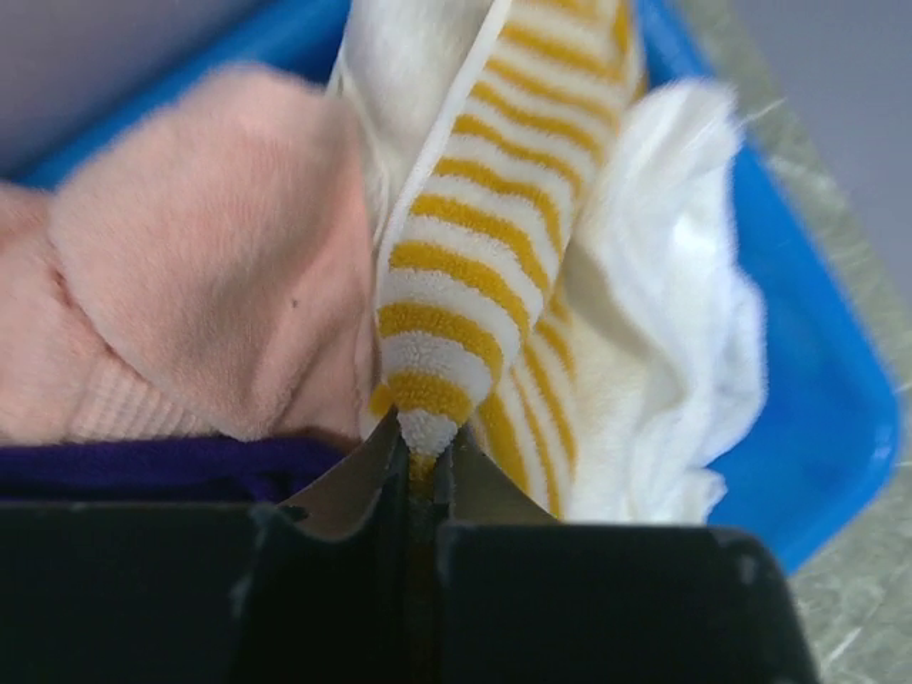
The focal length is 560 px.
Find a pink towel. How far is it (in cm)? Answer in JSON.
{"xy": [185, 285], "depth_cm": 13.6}
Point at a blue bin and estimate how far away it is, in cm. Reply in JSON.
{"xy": [798, 356], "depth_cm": 26.3}
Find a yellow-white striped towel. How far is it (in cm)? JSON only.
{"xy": [470, 285], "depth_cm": 14.6}
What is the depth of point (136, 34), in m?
0.16
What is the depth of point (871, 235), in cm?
38.1
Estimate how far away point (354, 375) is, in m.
0.18
